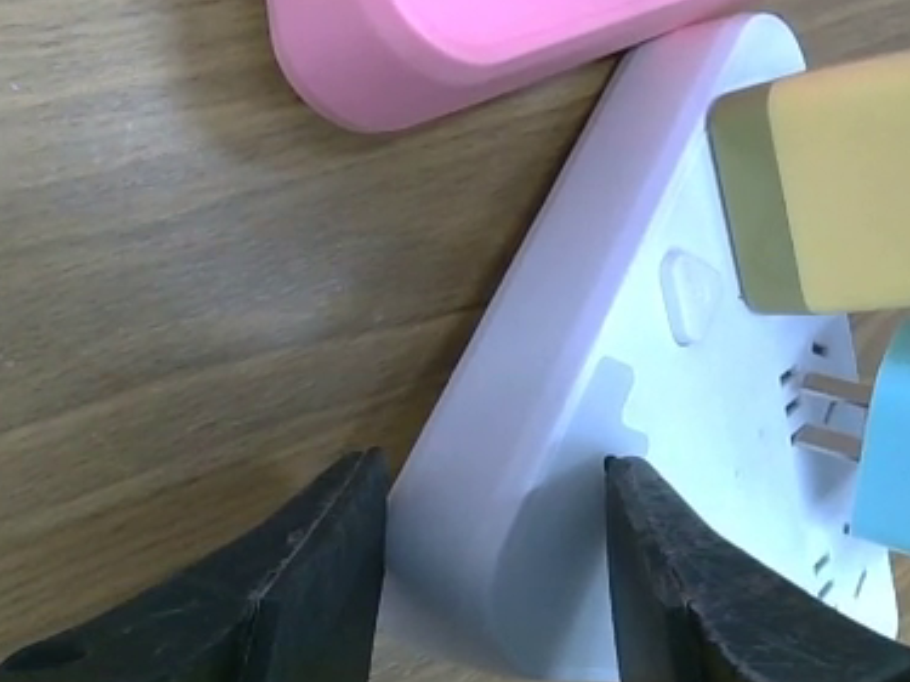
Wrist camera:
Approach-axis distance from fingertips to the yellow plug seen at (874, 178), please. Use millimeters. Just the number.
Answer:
35
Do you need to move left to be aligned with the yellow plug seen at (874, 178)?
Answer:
nope
